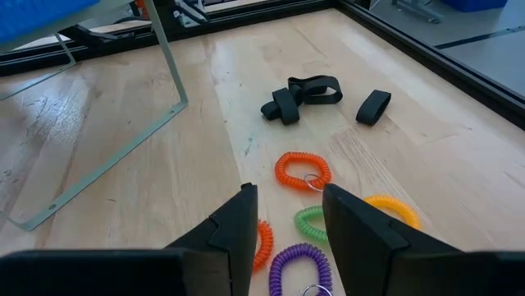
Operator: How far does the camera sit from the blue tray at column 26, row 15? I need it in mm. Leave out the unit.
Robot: 185
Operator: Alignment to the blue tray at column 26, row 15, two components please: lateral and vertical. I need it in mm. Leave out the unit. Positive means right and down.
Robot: -178, -80
